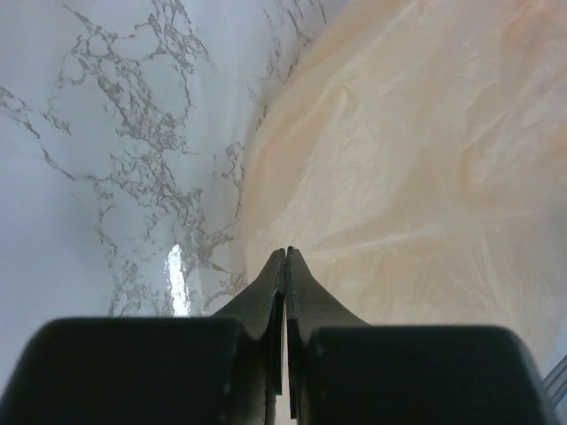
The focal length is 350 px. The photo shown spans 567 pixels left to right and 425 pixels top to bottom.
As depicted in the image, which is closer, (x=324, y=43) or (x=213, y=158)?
(x=213, y=158)

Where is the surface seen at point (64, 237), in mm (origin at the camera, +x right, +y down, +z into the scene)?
(-104, 11, 159)

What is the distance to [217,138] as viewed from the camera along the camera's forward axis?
200 mm

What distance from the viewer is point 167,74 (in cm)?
18.2

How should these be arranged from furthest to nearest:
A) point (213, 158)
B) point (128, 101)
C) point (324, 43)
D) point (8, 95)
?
point (324, 43), point (213, 158), point (128, 101), point (8, 95)

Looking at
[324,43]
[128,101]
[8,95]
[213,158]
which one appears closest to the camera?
[8,95]

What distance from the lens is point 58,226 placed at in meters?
0.157

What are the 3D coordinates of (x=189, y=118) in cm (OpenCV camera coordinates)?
(-5.5, -5.3, 19.0)

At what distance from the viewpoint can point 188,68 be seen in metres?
0.188

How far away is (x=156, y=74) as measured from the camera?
17.8cm

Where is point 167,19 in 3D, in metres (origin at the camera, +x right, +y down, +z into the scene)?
(-0.063, -0.102, 0.179)

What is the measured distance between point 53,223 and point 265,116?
0.425ft

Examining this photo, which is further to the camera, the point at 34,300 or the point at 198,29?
the point at 198,29

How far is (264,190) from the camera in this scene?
0.729 ft

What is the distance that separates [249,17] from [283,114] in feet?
0.199

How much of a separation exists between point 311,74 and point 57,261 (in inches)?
7.32

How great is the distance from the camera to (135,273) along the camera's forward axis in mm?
179

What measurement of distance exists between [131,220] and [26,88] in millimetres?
72

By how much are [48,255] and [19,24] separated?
0.099 meters

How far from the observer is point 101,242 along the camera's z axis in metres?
0.168

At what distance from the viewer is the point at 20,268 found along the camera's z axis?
0.493 feet

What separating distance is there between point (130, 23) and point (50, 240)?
0.111 meters

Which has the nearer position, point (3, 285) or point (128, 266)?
point (3, 285)
